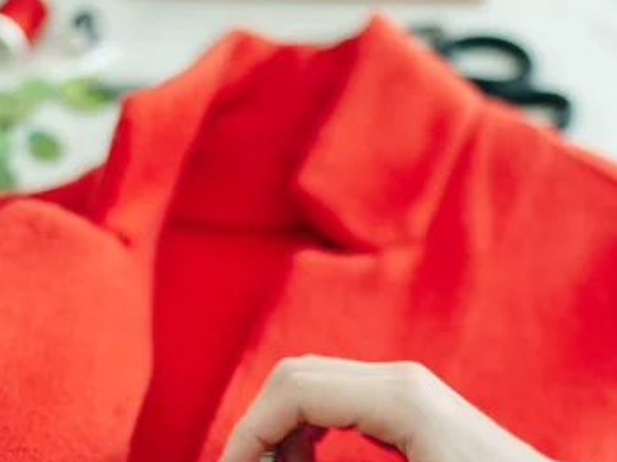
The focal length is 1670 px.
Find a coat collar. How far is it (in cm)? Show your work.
Pixel: (293, 140)
Opposite edges: (107, 165), (475, 115)
Size in pixels = √((475 - 107)² + (165 - 115)²) = 371 px
True size ≈ 19.5 cm
Distance from the camera = focal length × true size / size in pixels = 1670 × 19.5 / 371 = 87.8 cm
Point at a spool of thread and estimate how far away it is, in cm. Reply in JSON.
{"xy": [16, 22], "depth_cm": 104.9}
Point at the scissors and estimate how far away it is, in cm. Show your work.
Pixel: (512, 74)
Opposite edges: (419, 25), (571, 115)
Size in pixels = √((571 - 419)² + (115 - 25)²) = 177 px
True size ≈ 11.0 cm
Distance from the camera = focal length × true size / size in pixels = 1670 × 11.0 / 177 = 103.8 cm
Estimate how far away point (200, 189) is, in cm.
89.2
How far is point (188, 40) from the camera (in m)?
1.074
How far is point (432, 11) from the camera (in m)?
1.088
